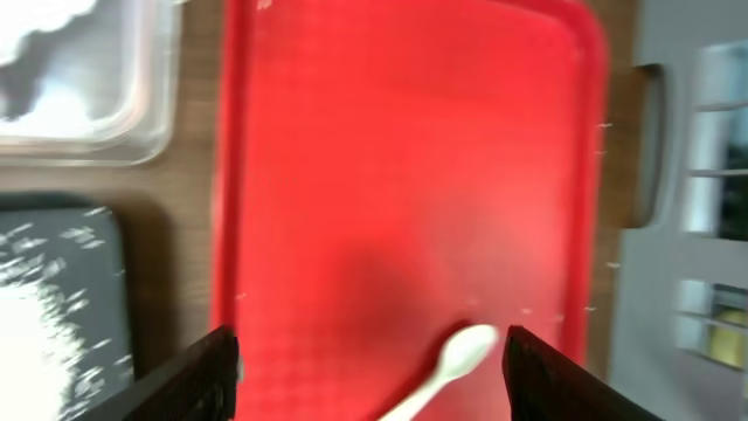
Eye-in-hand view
To be in line with the spoon @ (456, 358), the fingertips should slide 6.3 centimetres to the right.
For the arm to point straight at the spoon @ (456, 358), its up/down shift in the gripper's own frame is 15.7 centimetres down.
